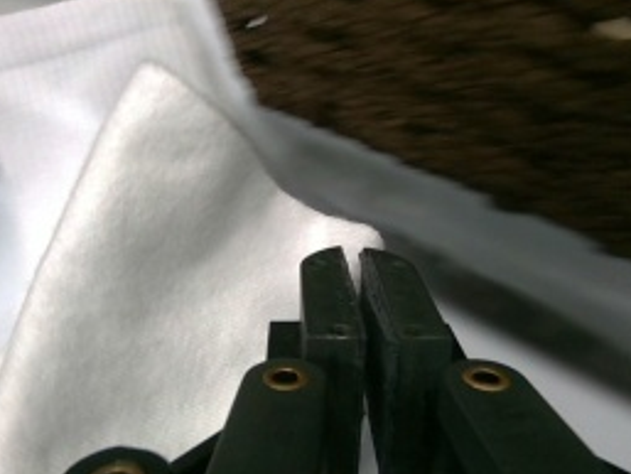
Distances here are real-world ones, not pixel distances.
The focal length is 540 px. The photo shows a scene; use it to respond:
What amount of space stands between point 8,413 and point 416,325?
7.5 cm

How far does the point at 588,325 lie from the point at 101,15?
0.549 feet

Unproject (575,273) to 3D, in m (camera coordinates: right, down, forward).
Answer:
(0.061, 0.009, 0.127)

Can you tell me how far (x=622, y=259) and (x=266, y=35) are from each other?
0.102 meters

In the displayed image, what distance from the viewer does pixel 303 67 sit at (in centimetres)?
13.9

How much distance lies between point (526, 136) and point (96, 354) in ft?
0.328

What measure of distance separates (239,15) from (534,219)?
0.091 meters

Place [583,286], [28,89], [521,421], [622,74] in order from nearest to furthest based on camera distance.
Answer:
[521,421] → [622,74] → [583,286] → [28,89]

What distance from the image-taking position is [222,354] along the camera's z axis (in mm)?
114

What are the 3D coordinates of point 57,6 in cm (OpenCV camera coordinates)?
(-8.3, -7.4, 17.1)

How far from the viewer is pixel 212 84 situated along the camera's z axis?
0.171m

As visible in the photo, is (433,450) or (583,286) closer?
(433,450)

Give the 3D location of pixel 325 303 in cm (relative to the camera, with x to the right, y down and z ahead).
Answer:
(0.2, 1.1, 8.6)

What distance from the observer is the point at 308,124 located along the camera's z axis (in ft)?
0.516

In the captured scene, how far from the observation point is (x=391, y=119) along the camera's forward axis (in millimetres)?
134

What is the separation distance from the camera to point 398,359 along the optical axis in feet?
0.245

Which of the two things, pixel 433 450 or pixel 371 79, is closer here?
pixel 433 450

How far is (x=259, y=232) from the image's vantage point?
0.126m

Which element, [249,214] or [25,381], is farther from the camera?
[249,214]

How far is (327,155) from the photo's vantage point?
152mm

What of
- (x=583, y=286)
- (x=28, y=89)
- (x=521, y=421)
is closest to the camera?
(x=521, y=421)

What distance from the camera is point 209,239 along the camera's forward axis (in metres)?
0.124
